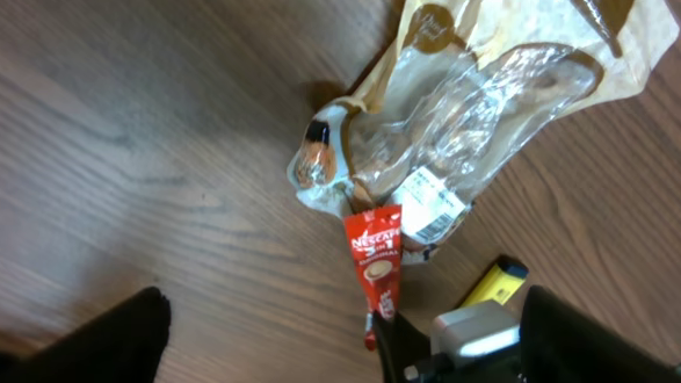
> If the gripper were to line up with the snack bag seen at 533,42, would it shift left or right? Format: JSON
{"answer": "right"}
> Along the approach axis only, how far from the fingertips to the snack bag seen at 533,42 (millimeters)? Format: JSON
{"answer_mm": 121}
